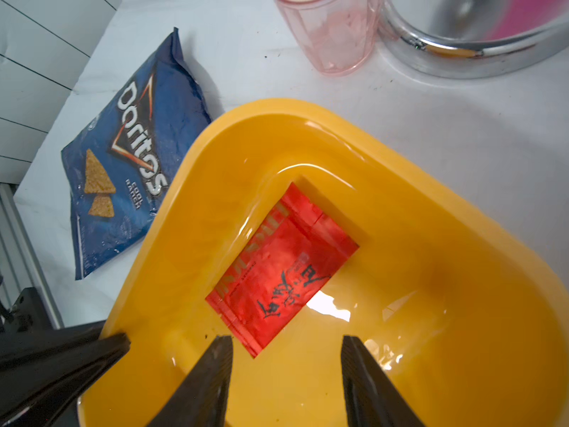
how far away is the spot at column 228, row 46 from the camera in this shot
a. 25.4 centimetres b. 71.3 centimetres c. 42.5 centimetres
a.
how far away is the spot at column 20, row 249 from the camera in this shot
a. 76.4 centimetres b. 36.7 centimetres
b.
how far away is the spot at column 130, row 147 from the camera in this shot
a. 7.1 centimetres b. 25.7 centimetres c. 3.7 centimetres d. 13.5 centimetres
b.
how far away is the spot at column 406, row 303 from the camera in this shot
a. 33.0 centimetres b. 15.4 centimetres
b.
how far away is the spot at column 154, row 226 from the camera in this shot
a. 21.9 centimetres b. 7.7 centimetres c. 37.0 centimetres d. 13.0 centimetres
d.
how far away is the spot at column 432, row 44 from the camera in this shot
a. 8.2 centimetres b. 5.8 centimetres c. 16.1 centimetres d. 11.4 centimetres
c.
